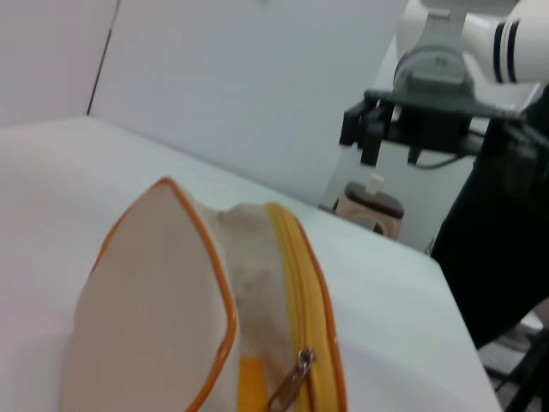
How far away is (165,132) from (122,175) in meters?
0.210

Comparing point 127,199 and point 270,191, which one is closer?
point 127,199

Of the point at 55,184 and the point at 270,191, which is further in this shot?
the point at 270,191

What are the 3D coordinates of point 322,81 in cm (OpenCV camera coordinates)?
(8.1, -19.2, 79.6)

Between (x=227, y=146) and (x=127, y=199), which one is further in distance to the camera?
(x=227, y=146)

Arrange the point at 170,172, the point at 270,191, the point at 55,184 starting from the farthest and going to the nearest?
the point at 270,191
the point at 170,172
the point at 55,184

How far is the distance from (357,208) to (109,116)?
1.906 metres

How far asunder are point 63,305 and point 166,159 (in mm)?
434

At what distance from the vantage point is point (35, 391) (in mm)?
298

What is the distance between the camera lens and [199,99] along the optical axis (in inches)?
32.64

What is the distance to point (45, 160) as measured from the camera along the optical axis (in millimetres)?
611

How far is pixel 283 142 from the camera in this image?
32.55 inches

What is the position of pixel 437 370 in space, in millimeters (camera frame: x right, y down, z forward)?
(156, 151, 490)

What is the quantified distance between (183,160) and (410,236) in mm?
1971

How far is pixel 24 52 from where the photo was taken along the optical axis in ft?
2.099

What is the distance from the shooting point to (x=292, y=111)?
0.813 metres

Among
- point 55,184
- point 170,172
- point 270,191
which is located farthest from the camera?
point 270,191

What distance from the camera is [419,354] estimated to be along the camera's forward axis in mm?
504

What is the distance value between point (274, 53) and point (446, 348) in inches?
19.21

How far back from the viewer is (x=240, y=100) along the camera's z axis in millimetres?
821

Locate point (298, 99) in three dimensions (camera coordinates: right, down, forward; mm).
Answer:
(47, -169, 807)

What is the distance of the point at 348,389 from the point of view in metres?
0.410

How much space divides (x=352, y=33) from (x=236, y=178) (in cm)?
27.8
